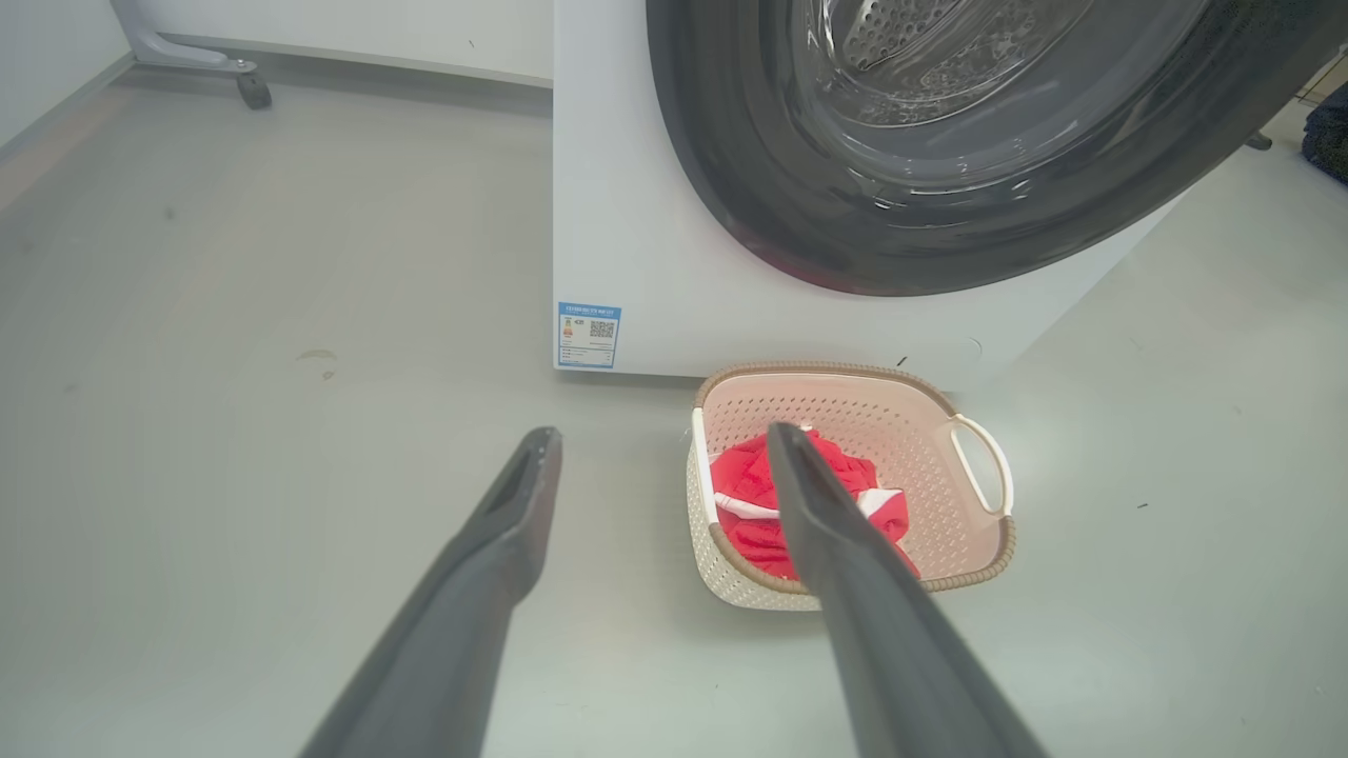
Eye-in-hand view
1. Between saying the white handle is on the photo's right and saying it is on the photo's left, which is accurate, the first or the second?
The first
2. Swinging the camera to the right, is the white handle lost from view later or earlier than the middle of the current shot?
Later
